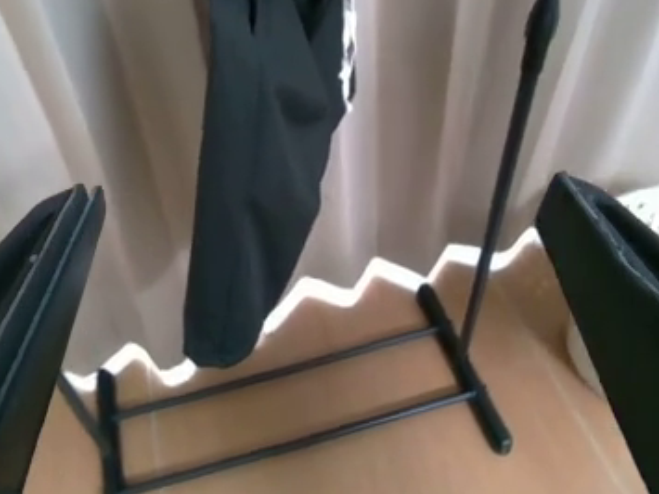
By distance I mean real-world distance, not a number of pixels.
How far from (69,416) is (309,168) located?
0.977 metres

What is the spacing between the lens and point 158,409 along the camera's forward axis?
131.1 cm

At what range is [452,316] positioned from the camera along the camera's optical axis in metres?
1.447

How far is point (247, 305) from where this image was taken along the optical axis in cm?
60.6

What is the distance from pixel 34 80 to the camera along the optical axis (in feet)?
2.791

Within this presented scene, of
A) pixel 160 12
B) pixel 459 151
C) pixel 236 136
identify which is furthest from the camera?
pixel 459 151

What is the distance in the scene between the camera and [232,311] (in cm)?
59.7

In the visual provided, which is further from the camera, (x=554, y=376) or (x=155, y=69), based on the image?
(x=554, y=376)

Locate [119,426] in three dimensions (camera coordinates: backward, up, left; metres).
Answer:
(-1.293, -0.388, 0.456)

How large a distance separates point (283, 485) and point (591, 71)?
3.270 feet

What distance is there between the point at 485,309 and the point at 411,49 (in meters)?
0.676

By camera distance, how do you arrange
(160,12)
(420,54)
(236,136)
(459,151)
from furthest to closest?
(459,151) > (420,54) > (160,12) > (236,136)

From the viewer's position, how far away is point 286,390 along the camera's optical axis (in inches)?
52.43

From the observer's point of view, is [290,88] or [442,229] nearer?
[290,88]

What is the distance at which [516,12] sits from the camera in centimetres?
105.6

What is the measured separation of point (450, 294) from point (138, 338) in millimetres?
729

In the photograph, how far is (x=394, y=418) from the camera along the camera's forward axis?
1274mm

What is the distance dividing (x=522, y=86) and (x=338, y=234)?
0.575 metres

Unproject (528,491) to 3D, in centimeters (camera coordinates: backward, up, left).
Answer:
(-119.4, -45.9, -37.0)

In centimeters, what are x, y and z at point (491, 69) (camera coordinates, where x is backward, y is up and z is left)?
(-115.3, 33.2, -29.8)

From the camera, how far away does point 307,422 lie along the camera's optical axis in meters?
1.283

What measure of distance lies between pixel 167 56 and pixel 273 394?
75.2cm
